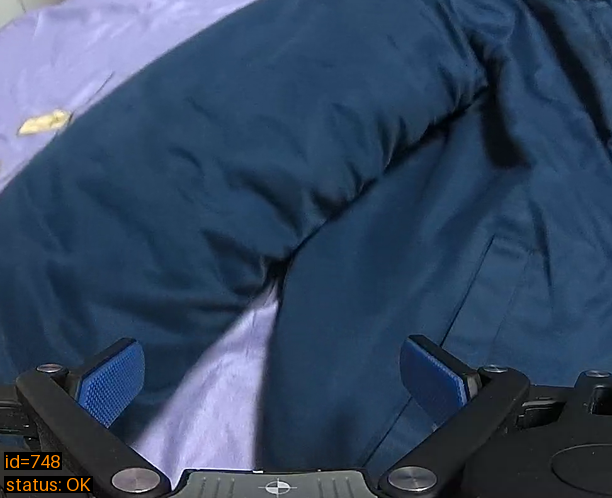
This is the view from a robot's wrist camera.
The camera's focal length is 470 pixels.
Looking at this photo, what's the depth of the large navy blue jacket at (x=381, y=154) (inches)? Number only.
10.8
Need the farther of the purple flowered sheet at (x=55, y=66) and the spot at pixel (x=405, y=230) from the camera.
purple flowered sheet at (x=55, y=66)
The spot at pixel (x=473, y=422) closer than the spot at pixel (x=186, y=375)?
Yes
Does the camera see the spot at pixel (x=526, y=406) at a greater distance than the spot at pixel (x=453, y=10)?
No
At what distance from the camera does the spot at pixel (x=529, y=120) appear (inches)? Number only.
11.5
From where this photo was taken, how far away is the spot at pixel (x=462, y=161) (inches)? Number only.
11.3
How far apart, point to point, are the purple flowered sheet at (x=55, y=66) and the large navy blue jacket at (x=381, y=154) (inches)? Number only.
12.8
